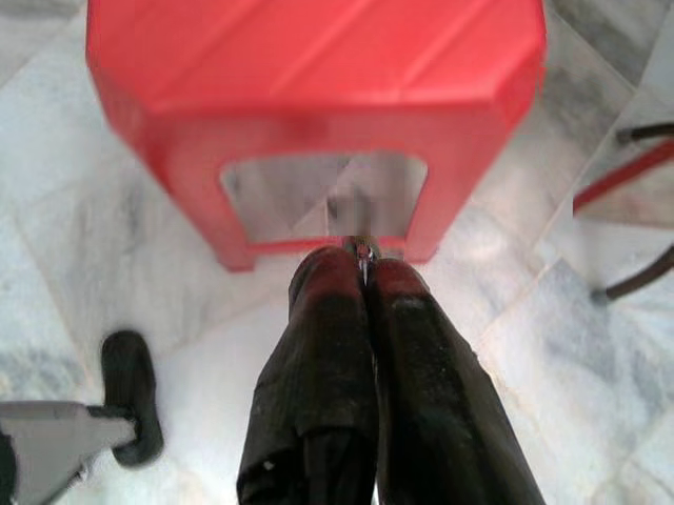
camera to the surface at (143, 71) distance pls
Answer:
9.3 inches
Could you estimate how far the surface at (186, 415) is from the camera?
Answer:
24.5 inches
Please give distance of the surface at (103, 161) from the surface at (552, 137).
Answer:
28.9 inches
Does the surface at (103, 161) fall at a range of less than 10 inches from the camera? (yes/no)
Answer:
no
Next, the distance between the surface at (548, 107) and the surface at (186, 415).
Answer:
29.7 inches
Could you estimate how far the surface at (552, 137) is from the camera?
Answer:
27.3 inches
